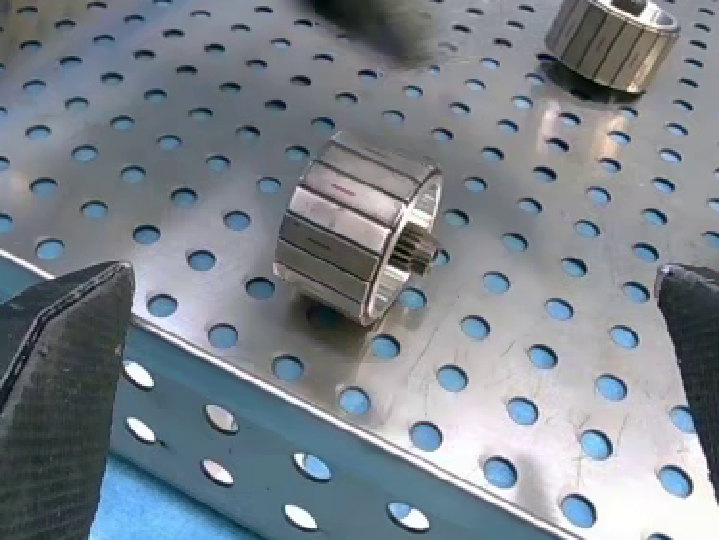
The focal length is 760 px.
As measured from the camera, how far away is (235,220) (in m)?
0.193

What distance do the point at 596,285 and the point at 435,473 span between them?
9.2cm

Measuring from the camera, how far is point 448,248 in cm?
19.6

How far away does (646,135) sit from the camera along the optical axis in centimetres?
24.8

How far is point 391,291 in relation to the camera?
0.575 feet

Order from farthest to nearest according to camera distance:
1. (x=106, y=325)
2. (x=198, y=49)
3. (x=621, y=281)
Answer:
(x=198, y=49), (x=621, y=281), (x=106, y=325)

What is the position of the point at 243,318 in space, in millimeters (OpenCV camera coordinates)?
(-26, 10, 169)

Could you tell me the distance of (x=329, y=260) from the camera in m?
0.158

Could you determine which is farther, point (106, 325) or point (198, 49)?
point (198, 49)

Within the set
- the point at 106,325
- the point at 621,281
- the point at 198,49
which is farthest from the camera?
the point at 198,49

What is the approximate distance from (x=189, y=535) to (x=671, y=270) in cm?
10.5

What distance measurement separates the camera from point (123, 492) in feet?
0.512

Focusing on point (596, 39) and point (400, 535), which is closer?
point (400, 535)

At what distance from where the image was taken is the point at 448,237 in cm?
19.9

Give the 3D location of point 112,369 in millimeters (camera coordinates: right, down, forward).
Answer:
(-31, 13, 95)

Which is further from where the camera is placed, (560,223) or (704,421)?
(560,223)

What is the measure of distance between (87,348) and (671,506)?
121mm

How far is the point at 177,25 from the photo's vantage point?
246 millimetres

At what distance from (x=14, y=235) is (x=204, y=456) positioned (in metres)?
0.074

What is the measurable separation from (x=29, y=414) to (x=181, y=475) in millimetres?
90

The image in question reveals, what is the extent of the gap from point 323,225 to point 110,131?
8.6cm

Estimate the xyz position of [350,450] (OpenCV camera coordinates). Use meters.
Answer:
(-0.002, 0.029, 0.125)

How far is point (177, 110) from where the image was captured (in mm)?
218
